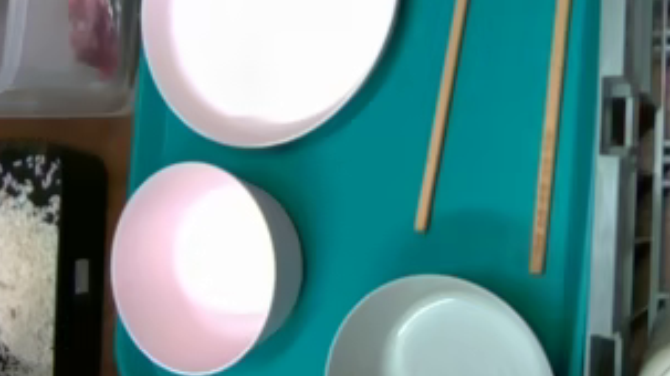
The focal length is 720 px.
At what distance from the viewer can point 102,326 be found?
518 millimetres

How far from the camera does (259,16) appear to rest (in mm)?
452

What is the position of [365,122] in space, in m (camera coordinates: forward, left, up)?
(0.416, -0.019, 0.038)

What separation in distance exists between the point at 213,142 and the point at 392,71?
5.23 inches

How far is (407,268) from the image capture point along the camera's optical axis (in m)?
0.399

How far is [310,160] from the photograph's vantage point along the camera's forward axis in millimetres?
434

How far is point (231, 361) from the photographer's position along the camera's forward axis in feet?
1.351

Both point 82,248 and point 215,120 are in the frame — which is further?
point 82,248

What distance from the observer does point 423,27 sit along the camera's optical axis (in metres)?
0.399

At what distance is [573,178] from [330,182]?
143mm

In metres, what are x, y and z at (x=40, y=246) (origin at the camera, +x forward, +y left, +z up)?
(0.546, 0.211, -0.042)

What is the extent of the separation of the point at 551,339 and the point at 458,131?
4.71 inches

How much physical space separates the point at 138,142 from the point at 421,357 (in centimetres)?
23.7

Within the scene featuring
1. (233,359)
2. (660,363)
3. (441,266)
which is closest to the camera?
(660,363)

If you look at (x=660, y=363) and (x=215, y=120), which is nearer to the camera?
(x=660, y=363)

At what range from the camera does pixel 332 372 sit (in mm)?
368

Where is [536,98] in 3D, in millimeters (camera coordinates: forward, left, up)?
(365, -105, 47)

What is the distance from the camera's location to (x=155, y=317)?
461 mm

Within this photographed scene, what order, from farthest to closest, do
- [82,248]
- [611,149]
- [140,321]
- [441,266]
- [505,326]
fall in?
[82,248], [140,321], [441,266], [505,326], [611,149]

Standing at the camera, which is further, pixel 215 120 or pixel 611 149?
pixel 215 120

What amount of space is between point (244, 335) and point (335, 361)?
0.091 m

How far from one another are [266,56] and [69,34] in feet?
0.398

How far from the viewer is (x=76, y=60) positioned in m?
0.468
